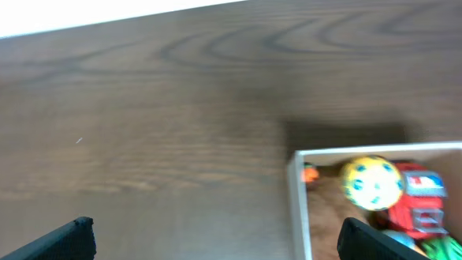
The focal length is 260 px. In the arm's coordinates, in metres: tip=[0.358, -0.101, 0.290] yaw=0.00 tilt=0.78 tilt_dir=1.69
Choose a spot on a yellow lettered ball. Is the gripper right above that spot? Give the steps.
Yellow lettered ball: pixel (373, 184)
Going straight down, the gripper lands at: (235, 226)
Offset right in the image ≈ 0.159 m
Offset up in the image ≈ 0.047 m
Image right, in the arm's axes = (cos(yaw), sin(yaw)) = (cos(0.00), sin(0.00)) = (1.000, 0.000)
Image up, in the arm's axes = (-sin(yaw), cos(yaw)) = (0.000, 1.000)
Move = offset right × image right + offset up × image up = 0.159 × (1.000, 0.000) + 0.047 × (0.000, 1.000) = (0.159, 0.047) m
New position = tip + move = (0.358, -0.101) + (0.159, 0.047) = (0.517, -0.054) m
Length of the move = √(0.159² + 0.047²) = 0.166 m
Lined up (within 0.02 m)? 0.166 ≥ 0.02, so no
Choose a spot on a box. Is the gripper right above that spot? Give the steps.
Box: pixel (440, 155)
Going straight down, the gripper lands at: (235, 226)
Offset right in the image ≈ 0.251 m
Offset up in the image ≈ 0.084 m
Image right, in the arm's axes = (cos(yaw), sin(yaw)) = (cos(0.00), sin(0.00)) = (1.000, 0.000)
Image up, in the arm's axes = (-sin(yaw), cos(yaw)) = (0.000, 1.000)
Move = offset right × image right + offset up × image up = 0.251 × (1.000, 0.000) + 0.084 × (0.000, 1.000) = (0.251, 0.084) m
New position = tip + move = (0.358, -0.101) + (0.251, 0.084) = (0.609, -0.017) m
Length of the move = √(0.251² + 0.084²) = 0.265 m
Lined up (within 0.02 m)? 0.265 ≥ 0.02, so no
